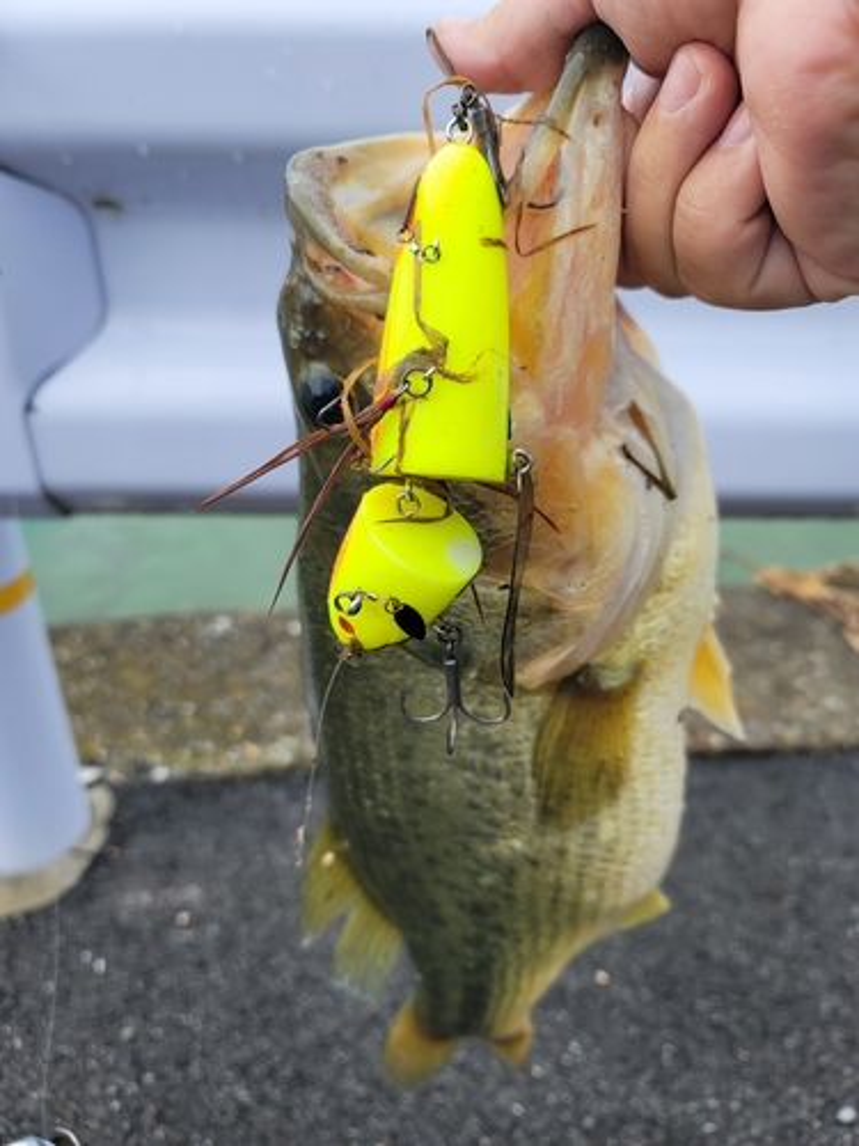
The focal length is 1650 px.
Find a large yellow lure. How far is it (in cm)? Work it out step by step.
Location: (434, 406)
Endpoints: (392, 640), (475, 150)
Span in the image = sqrt((475 - 392)**2 + (640 - 150)**2) = 497 px
Actual span ~ 10.3 cm
Distance from the camera = focal length * actual span / span in the image = 1650 * 10.3 / 497 = 34.2 cm
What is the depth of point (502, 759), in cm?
50.4
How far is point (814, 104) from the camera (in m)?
0.338
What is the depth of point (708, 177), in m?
0.381
